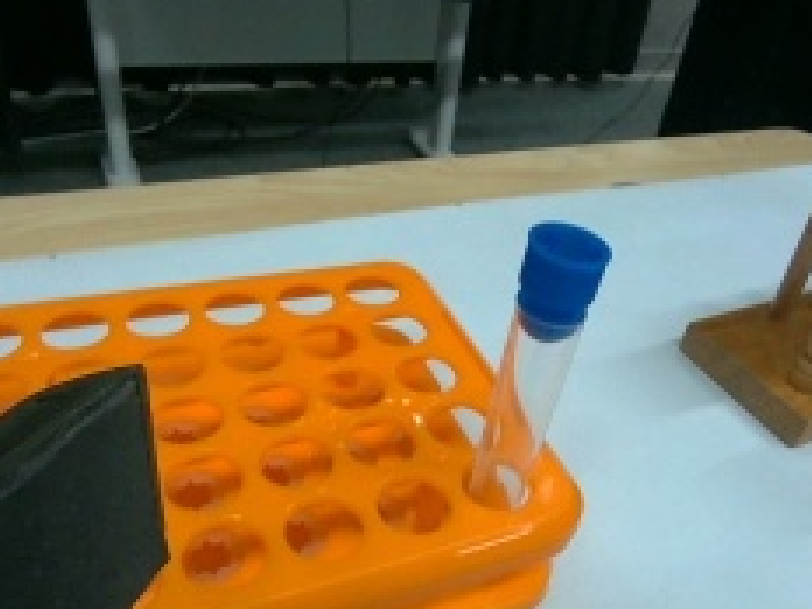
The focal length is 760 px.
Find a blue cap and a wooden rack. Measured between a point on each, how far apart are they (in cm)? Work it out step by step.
Blue cap: pixel (565, 267), depth ≈ 14.3 cm
Wooden rack: pixel (775, 348), depth ≈ 32.1 cm
Difference across the image ≈ 11.4 cm
Depth difference = 32.1 - 14.3 = 17.8 cm
Straight-line distance = √(difference across the image² + depth difference²) = √(11.4² + 17.8²) = 21.1 cm
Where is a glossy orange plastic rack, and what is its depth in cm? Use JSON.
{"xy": [341, 568], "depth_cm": 16.7}
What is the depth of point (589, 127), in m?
2.280
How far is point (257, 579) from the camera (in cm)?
16.2
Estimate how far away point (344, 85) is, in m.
2.239
